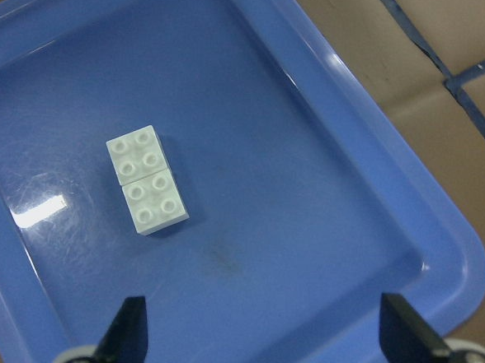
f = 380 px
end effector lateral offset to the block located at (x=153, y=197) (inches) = 2.4 to the left
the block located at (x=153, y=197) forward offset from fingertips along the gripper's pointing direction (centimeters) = 8.3
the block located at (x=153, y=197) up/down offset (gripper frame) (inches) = 1.1 up
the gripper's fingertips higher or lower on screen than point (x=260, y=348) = higher
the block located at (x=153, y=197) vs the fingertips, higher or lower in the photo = higher
